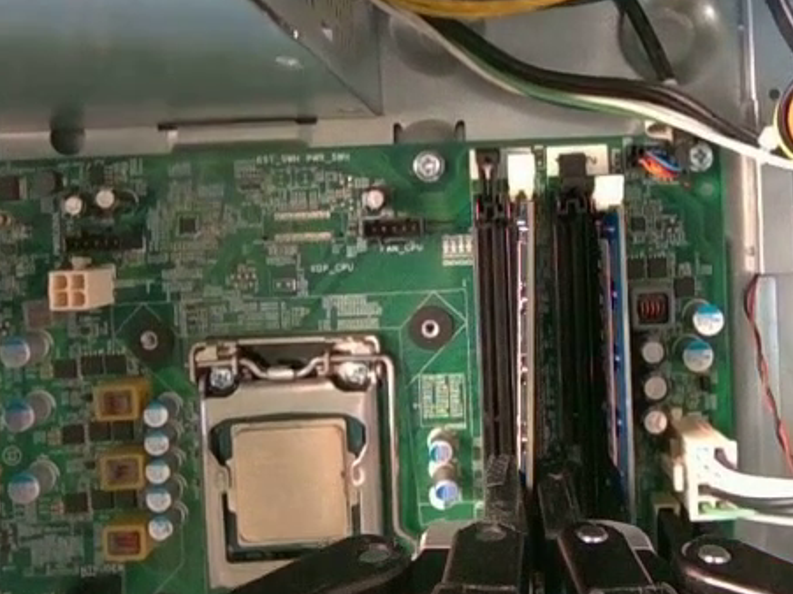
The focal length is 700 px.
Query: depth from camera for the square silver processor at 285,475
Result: Close to 7.2 inches.
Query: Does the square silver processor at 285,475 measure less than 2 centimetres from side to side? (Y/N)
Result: N.
